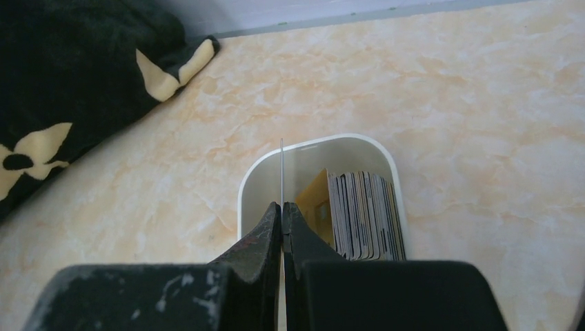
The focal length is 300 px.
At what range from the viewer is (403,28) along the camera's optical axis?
0.30 meters

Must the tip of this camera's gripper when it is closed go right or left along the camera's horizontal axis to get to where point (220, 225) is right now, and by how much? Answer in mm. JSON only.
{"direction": "left", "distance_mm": 68}

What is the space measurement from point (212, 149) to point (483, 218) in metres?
0.27

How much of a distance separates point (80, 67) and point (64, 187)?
0.663ft

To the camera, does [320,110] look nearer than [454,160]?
No

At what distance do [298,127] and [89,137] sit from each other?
283 millimetres

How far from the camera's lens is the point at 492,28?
26.5cm

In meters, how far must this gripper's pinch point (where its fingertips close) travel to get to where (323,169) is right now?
0.06

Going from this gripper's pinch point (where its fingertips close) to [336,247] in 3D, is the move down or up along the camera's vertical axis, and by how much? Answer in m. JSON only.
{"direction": "down", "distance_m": 0.025}

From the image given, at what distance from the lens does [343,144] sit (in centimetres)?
19.2

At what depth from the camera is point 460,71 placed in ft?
0.86

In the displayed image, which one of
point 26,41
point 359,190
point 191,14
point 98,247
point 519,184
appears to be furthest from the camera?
point 191,14

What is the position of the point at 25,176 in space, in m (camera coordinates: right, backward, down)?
(-0.351, -0.388, 0.012)

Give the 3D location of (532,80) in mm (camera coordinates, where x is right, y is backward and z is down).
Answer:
(191, -234, -69)

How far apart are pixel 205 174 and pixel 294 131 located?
0.366ft

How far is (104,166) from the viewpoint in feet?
1.35

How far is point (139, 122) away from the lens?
0.42 meters

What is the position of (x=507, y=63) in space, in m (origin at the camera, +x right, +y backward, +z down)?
(0.180, -0.248, -0.088)

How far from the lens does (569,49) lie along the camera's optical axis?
0.763 feet

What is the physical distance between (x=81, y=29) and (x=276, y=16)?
0.748 ft

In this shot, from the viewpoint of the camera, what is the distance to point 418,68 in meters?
0.28

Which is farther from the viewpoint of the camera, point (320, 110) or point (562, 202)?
point (320, 110)

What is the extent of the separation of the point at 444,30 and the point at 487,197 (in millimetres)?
168

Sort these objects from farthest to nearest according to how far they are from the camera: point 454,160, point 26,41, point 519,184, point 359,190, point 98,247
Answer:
point 98,247, point 26,41, point 454,160, point 519,184, point 359,190

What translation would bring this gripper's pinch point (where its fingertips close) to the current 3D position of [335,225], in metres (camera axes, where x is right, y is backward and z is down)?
(0.029, -0.026, 0.014)

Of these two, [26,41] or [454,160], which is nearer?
[454,160]

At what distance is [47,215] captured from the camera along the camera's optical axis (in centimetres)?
42.0
